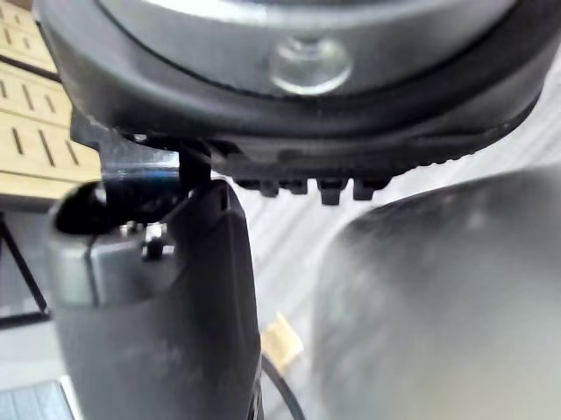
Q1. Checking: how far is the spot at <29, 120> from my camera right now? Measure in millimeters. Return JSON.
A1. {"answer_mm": 888}

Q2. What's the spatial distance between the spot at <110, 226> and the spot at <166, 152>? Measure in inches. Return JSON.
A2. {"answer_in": 0.9}

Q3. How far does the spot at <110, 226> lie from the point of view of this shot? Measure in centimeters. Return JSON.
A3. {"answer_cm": 6.4}

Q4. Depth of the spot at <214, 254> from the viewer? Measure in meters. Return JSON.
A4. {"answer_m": 0.063}

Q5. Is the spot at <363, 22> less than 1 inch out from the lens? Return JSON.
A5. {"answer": false}

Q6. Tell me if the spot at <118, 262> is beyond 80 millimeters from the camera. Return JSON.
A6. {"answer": false}

